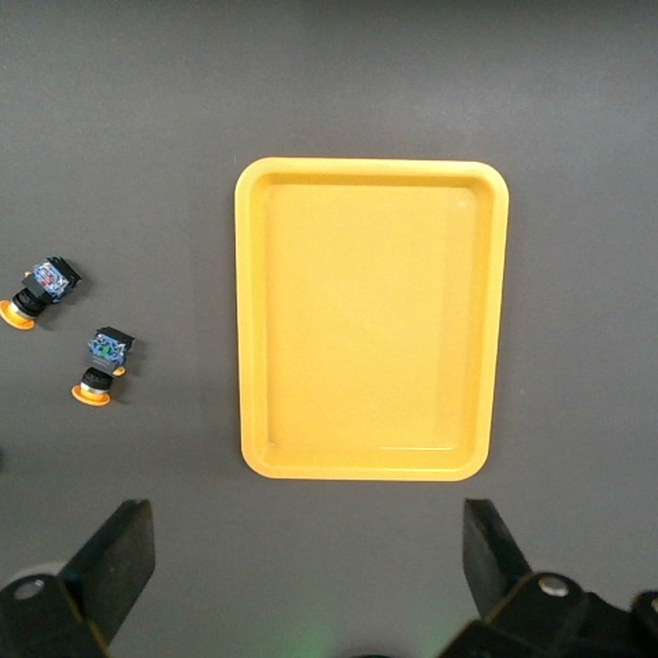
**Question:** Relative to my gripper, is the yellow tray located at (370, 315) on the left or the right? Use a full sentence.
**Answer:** Relative to the gripper, the yellow tray located at (370, 315) is on the right.

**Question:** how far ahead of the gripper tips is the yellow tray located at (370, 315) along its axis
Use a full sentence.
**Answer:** To be level with the yellow tray located at (370, 315), the gripper must still advance 0.404 meters.

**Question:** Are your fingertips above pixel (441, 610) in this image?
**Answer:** Yes.

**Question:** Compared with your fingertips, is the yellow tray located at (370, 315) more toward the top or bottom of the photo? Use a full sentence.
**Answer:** The yellow tray located at (370, 315) is nearer the top of the photo than the fingertips.

